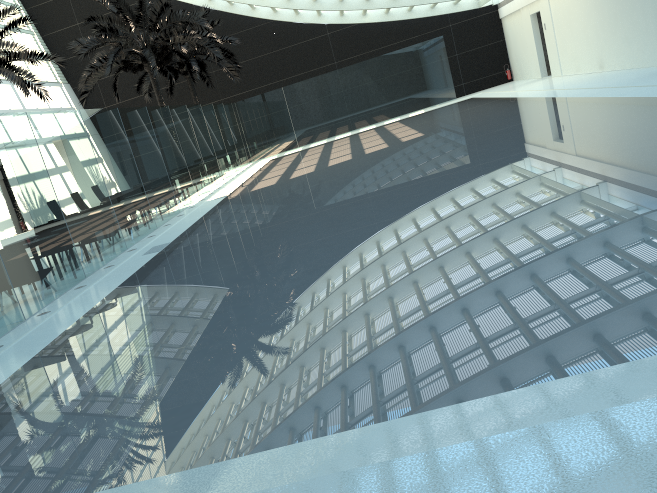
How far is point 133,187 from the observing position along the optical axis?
60.8ft

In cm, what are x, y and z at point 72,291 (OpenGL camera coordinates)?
(-378, -64, -1275)

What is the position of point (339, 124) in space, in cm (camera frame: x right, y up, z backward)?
(42, 520, -4004)

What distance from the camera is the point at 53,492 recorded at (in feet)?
14.6

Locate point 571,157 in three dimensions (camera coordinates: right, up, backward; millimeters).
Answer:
(3011, 1057, -11560)

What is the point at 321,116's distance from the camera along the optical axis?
4002 centimetres

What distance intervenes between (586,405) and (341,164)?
1919 centimetres

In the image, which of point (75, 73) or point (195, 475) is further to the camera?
point (75, 73)

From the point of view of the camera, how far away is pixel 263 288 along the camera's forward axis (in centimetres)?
872

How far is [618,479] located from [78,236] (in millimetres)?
12332

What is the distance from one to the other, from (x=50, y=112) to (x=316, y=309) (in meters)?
9.20

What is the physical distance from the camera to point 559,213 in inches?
321

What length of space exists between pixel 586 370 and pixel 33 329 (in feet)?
25.5

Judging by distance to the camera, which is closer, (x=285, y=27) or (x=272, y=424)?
(x=272, y=424)

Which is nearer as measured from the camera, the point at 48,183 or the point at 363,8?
the point at 48,183

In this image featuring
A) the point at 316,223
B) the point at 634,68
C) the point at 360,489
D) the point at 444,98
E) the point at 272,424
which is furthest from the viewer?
the point at 444,98

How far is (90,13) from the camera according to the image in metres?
40.8

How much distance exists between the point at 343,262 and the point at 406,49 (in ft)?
105

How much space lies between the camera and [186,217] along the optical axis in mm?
20523

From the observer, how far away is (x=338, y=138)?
38.8 meters

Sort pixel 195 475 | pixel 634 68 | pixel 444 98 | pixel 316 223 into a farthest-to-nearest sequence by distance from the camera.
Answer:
pixel 444 98, pixel 634 68, pixel 316 223, pixel 195 475

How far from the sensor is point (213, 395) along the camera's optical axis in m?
5.46

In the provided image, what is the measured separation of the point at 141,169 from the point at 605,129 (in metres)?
10.2
